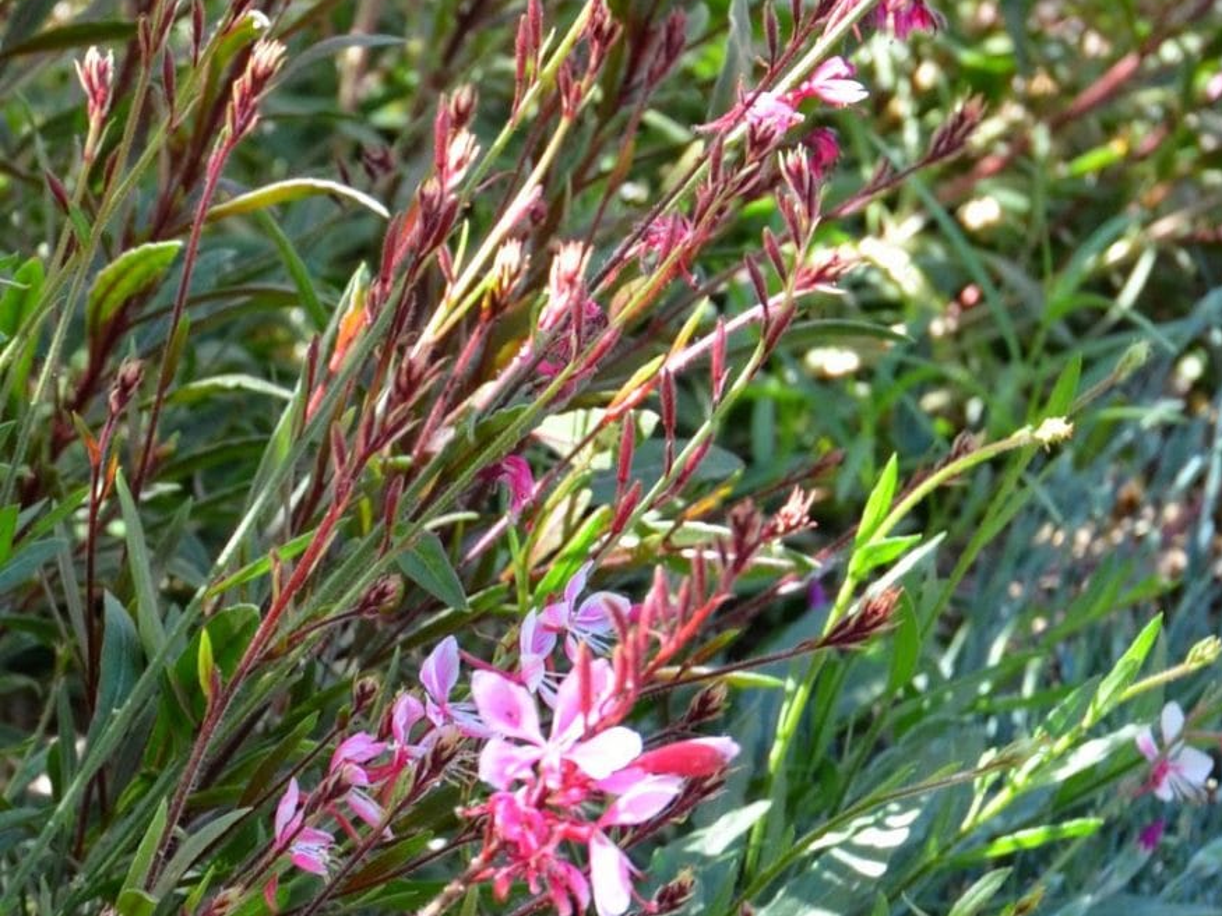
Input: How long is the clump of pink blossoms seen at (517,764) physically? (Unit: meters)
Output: 0.06 m
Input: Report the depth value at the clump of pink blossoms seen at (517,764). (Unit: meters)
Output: 0.45 m
